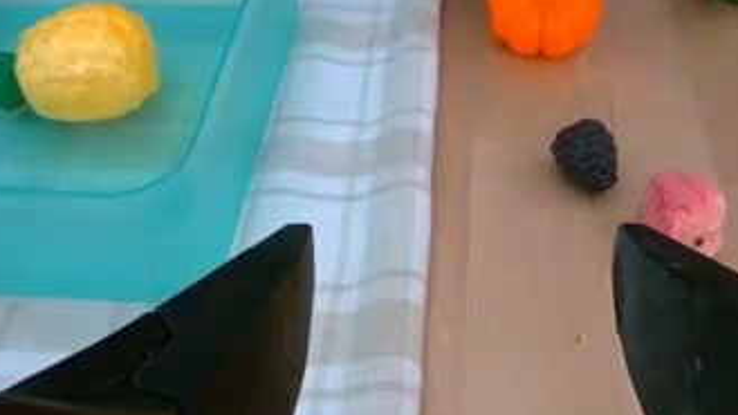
Does the blackberry fit in 0.01m of space side to side? Reply YES or NO. NO
Would you mind estimating how wide the bumpy yellow fruit seen at (88, 75) is? Report lengths in meters. Roughly is fine. roughly 0.05m
